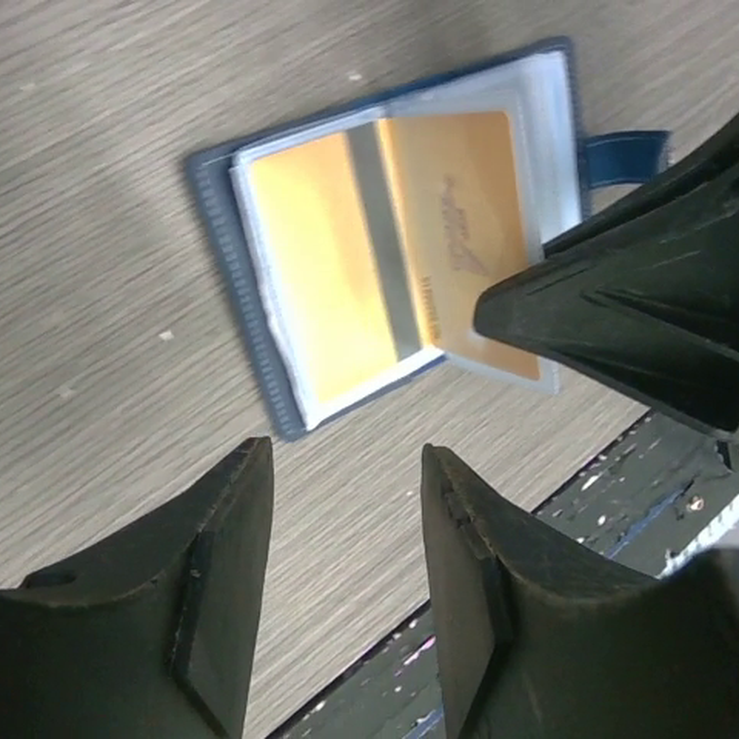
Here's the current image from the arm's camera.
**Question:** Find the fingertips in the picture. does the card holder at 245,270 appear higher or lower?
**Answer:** Higher.

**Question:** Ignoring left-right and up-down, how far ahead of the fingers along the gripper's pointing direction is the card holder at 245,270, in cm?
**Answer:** About 8.3 cm.

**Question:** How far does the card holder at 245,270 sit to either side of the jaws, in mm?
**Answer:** Left 32 mm.

